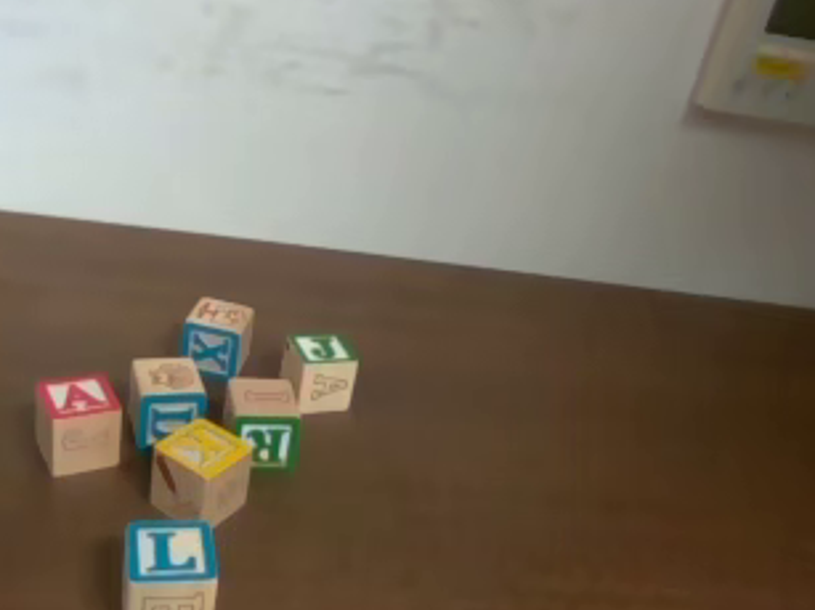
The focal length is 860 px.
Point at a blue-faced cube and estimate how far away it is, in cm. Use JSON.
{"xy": [219, 322], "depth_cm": 45.1}
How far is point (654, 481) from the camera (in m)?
0.442
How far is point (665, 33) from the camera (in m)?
0.597
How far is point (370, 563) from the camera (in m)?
0.357
